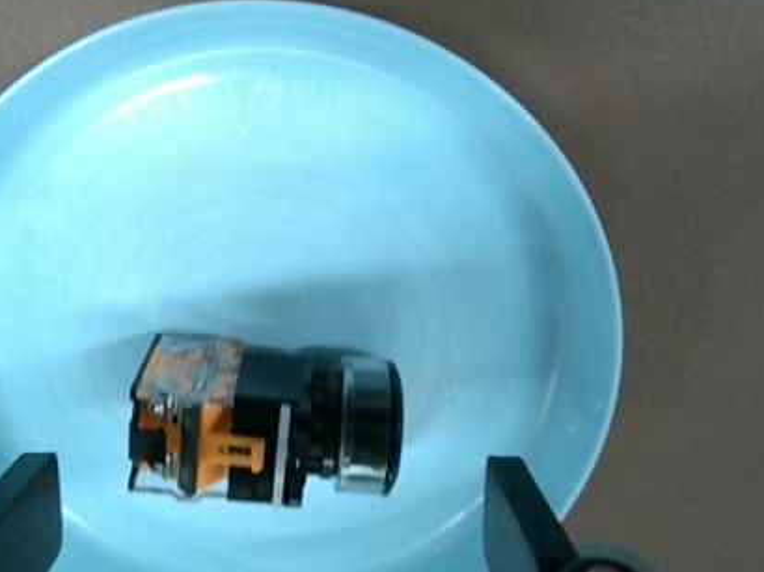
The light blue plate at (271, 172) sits eight centimetres from the gripper's fingertips.
